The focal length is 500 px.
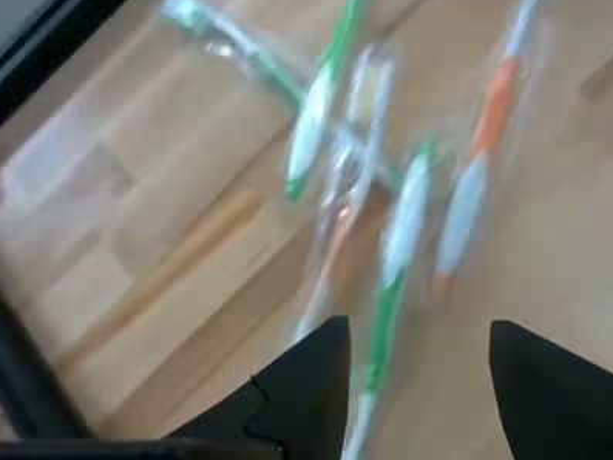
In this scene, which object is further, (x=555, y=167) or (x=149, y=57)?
(x=149, y=57)

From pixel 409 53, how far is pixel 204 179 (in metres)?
0.127

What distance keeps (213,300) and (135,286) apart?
48mm

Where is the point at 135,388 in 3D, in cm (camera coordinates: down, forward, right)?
(8.3, 27.0, -8.8)

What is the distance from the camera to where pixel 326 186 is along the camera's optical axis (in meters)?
0.241

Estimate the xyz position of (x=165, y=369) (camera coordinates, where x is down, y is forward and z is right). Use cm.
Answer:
(7.2, 26.6, -7.1)

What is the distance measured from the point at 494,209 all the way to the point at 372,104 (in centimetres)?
7.5

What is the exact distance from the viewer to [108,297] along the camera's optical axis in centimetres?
28.6

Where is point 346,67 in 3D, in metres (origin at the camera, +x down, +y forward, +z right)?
(-0.079, 0.245, 0.020)

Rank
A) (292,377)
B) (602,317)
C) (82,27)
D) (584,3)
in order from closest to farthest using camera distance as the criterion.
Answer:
(292,377) → (602,317) → (584,3) → (82,27)

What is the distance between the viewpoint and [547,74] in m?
0.228

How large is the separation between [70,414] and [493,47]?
28.7 centimetres

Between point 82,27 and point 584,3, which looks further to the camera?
point 82,27

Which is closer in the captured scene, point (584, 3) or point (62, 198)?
point (584, 3)

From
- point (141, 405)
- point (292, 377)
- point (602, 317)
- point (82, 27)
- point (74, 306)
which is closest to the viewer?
point (292, 377)

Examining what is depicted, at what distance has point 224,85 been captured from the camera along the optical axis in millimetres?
285

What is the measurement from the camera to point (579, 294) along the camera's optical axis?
206mm

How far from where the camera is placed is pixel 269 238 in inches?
10.20

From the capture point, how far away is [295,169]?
241 mm

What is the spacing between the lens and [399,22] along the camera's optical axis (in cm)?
25.8

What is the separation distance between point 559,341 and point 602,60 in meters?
0.133

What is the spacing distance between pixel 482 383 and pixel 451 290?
44 mm

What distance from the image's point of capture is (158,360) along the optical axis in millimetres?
269
